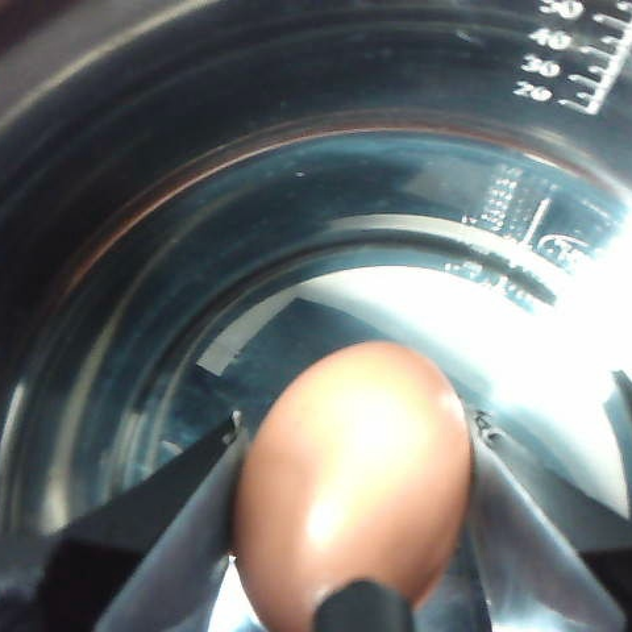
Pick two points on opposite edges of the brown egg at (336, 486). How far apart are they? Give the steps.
Physical span ≈ 4.2 cm
Edges: (238, 486), (469, 486)
Span in the image = 469 - 238 = 231 px
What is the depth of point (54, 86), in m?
0.102
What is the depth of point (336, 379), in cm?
11.1
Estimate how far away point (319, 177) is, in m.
0.150
